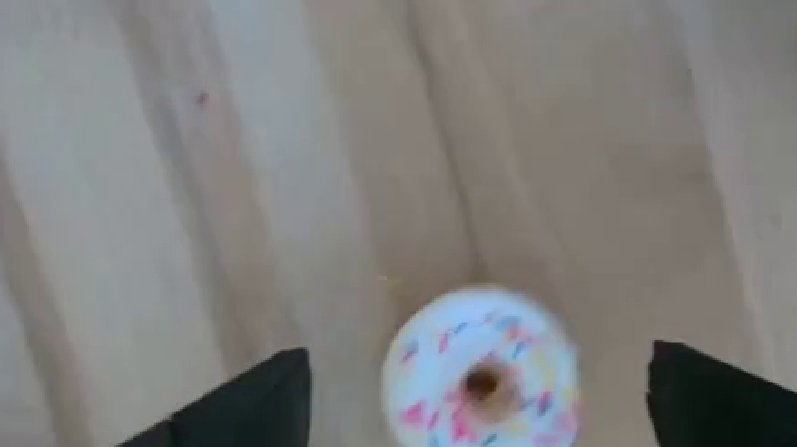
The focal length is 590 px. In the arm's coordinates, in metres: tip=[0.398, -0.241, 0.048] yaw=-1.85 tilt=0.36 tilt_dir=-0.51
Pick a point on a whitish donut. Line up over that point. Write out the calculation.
Whitish donut: at (483, 386)
Spot straight below the gripper: (453, 337)
Error right in the picture: about 0.009 m
Error up in the picture: about -0.014 m
Picture right, in the arm's axes = (cos(yaw), sin(yaw)) = (cos(-1.85), sin(-1.85)) = (-0.276, -0.961)
Picture up, in the arm's axes = (-sin(yaw), cos(yaw)) = (0.961, -0.276)
Move = error right * picture right + error up * picture up = 0.009 * (-0.276, -0.961) + (-0.014) * (0.961, -0.276) = (-0.016, -0.005) m
Target = tip + move = (0.398, -0.241) + (-0.016, -0.005) = (0.382, -0.246) m
Distance to move = sqrt((-0.016)^2 + (-0.005)^2) = 0.017 m
Lined up to begin with (within 0.02 m)? 0.017 < 0.02, so yes
